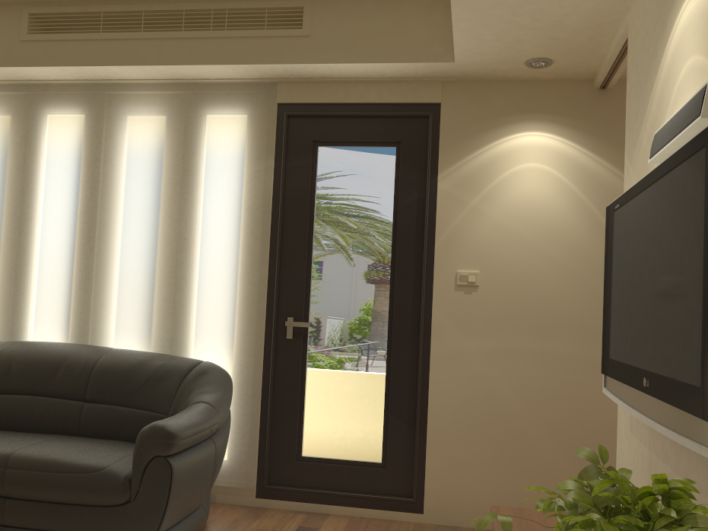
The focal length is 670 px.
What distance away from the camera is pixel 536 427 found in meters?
3.81

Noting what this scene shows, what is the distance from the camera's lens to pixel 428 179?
4005mm

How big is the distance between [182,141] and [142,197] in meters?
0.44

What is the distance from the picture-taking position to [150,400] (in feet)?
12.3

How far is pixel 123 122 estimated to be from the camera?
4361 mm

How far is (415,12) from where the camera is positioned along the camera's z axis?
379cm

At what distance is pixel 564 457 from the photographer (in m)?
3.77

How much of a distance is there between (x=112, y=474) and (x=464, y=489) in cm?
192

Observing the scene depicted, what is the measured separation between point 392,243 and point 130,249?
166cm

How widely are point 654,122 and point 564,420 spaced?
6.28 ft

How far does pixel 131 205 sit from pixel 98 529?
6.62 feet

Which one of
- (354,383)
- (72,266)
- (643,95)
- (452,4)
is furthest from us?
(72,266)

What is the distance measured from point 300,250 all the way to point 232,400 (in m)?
1.00

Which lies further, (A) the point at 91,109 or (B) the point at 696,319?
(A) the point at 91,109

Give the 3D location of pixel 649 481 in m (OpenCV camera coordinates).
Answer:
(1.04, 0.76, 2.34)

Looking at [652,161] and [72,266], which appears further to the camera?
[72,266]

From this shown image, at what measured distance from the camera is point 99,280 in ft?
14.1

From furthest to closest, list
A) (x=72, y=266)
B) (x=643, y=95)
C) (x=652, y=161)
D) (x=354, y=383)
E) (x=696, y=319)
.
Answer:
(x=72, y=266)
(x=354, y=383)
(x=643, y=95)
(x=652, y=161)
(x=696, y=319)

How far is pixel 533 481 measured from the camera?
12.4ft

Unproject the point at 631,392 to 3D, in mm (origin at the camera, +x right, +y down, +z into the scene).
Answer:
(929, 426, 2239)

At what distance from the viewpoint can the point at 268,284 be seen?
414 cm

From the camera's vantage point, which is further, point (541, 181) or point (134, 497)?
point (541, 181)

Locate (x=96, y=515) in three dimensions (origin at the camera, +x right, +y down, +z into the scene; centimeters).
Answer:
(-118, 115, 311)
